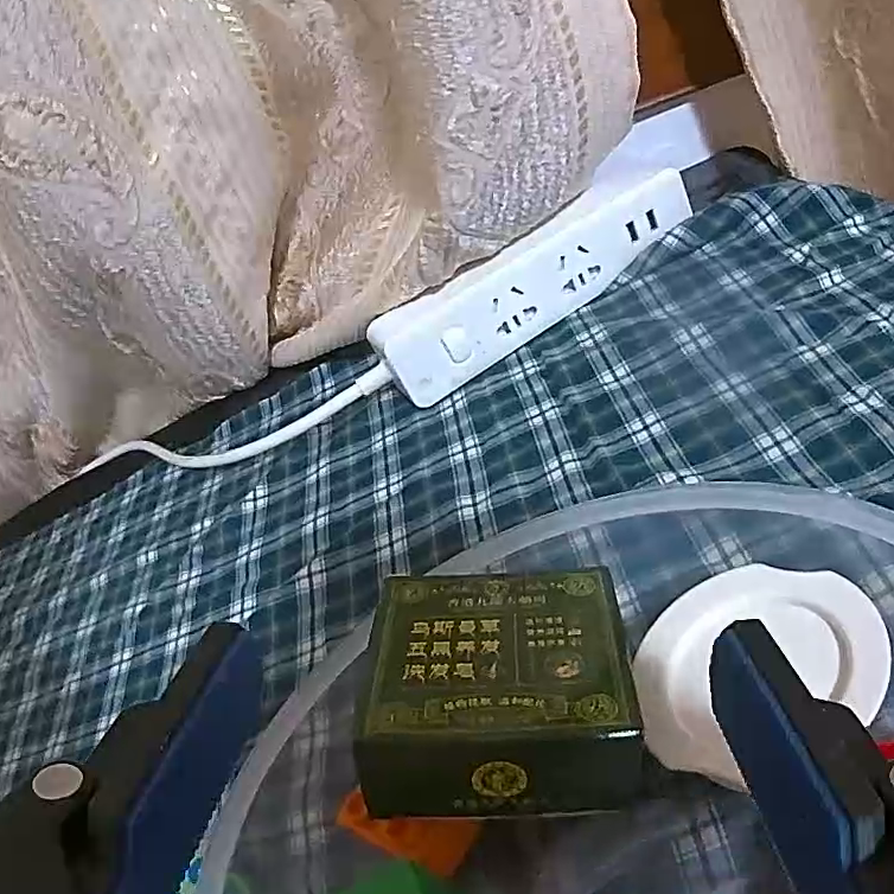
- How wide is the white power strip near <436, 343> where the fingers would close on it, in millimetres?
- 46 mm
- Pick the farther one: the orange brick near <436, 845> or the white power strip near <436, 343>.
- the white power strip
